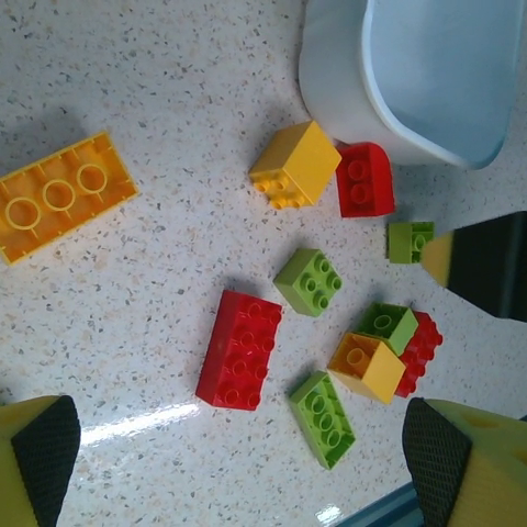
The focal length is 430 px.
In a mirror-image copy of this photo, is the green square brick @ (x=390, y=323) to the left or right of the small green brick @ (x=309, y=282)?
Left.
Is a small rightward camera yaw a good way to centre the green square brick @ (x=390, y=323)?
Yes.
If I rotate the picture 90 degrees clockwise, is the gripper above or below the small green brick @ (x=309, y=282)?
Above.
